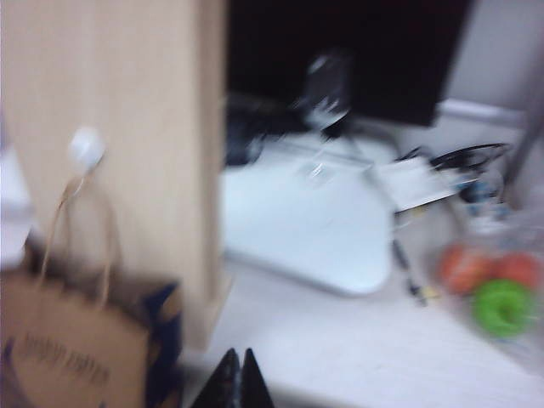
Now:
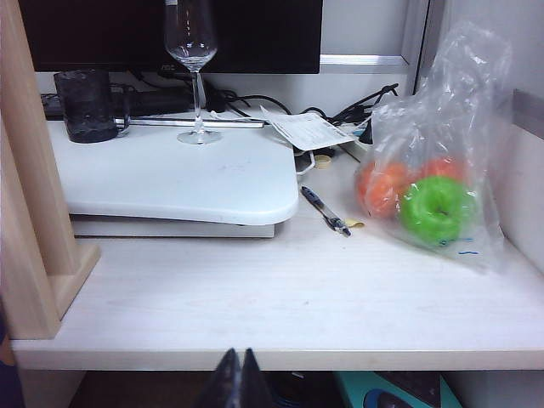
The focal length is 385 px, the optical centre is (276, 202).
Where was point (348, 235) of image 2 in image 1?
[425, 306]
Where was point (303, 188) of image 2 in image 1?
[395, 242]
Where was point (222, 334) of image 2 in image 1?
[314, 378]
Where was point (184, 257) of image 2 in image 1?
[292, 298]
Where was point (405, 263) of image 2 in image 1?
[465, 347]
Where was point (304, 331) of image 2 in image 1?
[372, 392]
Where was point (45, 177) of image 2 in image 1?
[216, 249]
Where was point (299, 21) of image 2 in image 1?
[425, 83]
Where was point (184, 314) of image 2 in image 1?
[289, 353]
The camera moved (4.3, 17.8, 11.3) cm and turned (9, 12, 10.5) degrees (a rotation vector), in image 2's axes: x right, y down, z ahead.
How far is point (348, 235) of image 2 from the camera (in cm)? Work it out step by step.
In image 1: (425, 306)
Lens distortion: small
With the camera's turn undone = (425, 306) rotated by (-9, -12, -10.5) degrees = (365, 343)
Shift in y = 343 - 235 = 108 px
Pixels from centre = 343 - 202 = 141 px
Depth = (focal length · move down - pixels from centre · move ahead) / shift = (385 · 17.8 - 141 · 11.3) / 108 = (6853 - 1593.3) / 108 = 5259.7 / 108 = 48.7 cm
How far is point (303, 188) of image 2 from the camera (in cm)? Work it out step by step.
In image 1: (395, 242)
Lens distortion: small
With the camera's turn undone = (395, 242) rotated by (-9, -12, -10.5) degrees = (324, 286)
Shift in y = 286 - 188 = 98 px
Pixels from centre = 286 - 202 = 84 px
Depth = (focal length · move down - pixels from centre · move ahead) / shift = (385 · 17.8 - 84 · 11.3) / 98 = (6853 - 949.2) / 98 = 5903.8 / 98 = 60.2 cm
